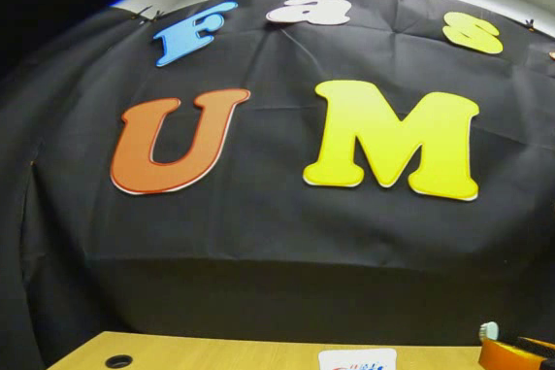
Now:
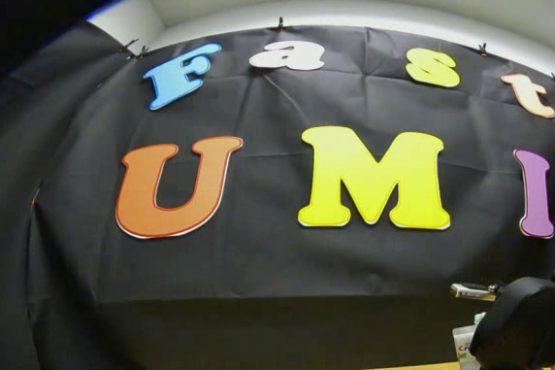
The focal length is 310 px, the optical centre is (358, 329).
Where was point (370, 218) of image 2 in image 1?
[385, 180]
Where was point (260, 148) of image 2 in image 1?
[268, 100]
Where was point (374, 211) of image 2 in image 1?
[391, 173]
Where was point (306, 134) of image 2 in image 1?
[320, 87]
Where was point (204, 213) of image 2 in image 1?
[201, 167]
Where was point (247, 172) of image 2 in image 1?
[252, 125]
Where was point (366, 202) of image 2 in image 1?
[382, 163]
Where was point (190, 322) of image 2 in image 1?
[181, 284]
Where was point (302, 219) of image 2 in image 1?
[307, 177]
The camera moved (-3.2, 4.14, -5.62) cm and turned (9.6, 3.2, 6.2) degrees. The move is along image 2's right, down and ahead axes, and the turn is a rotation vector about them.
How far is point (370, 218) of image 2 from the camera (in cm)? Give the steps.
Same point in image 1: (385, 180)
Lens distortion: too large to triangulate
Estimated depth ≈ 61.3 cm
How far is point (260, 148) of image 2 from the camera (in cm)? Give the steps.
Same point in image 1: (268, 100)
Lens distortion: too large to triangulate
Estimated depth ≈ 53.2 cm
